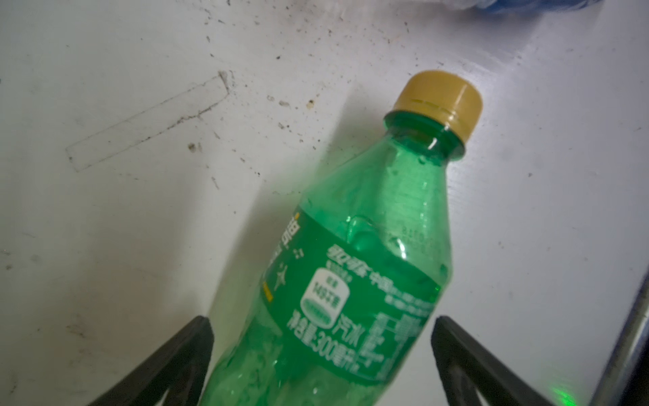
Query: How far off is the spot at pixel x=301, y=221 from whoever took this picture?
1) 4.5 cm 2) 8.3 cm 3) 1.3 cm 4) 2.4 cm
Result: 2
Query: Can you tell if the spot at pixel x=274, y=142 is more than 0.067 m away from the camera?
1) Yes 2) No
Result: 1
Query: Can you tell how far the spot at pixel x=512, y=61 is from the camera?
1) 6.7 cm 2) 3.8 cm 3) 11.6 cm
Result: 3
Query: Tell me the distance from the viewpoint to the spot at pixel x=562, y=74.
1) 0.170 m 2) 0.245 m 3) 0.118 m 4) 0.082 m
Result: 3
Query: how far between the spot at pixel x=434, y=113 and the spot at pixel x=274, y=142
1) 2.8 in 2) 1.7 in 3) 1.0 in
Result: 1
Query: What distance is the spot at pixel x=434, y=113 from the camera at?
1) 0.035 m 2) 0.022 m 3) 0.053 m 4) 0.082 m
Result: 4
